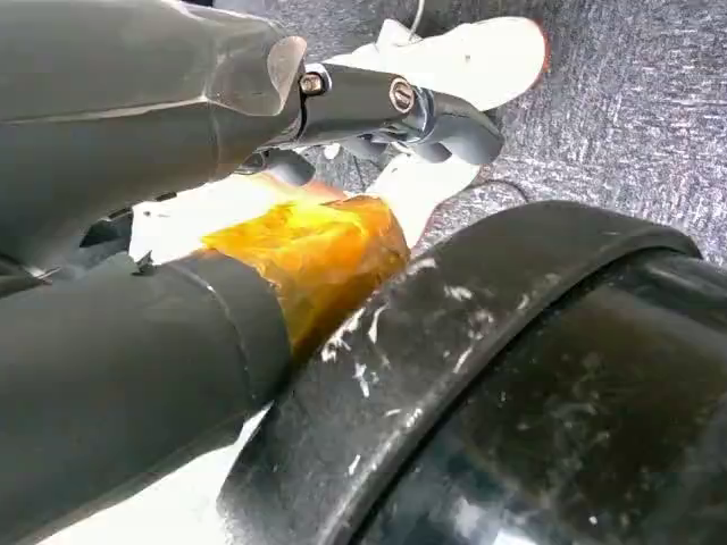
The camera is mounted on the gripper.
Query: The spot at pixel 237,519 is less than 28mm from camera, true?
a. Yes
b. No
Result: b
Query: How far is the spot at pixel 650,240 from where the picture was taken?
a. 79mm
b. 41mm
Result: a
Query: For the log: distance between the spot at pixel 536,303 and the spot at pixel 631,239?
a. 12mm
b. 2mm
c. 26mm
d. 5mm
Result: c
